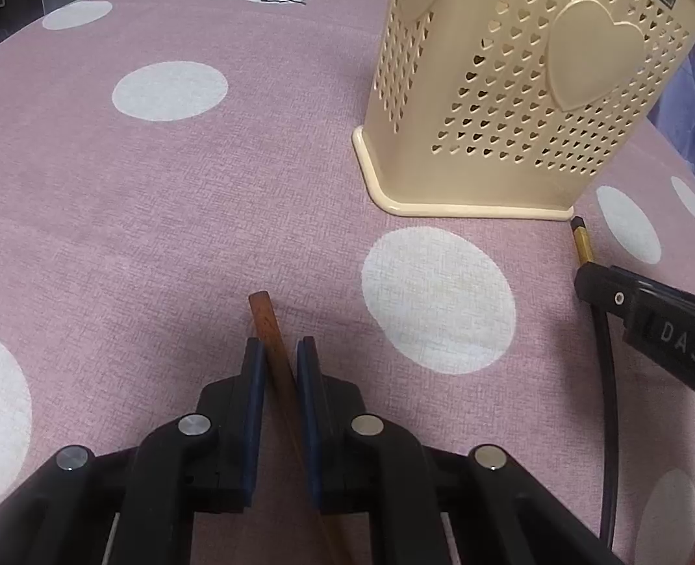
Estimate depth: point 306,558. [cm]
10.0 cm.
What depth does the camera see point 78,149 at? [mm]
158 mm.
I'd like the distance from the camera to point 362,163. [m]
0.189 m.
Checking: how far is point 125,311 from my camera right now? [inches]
4.9 in.
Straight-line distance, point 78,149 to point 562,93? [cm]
22.4 cm.
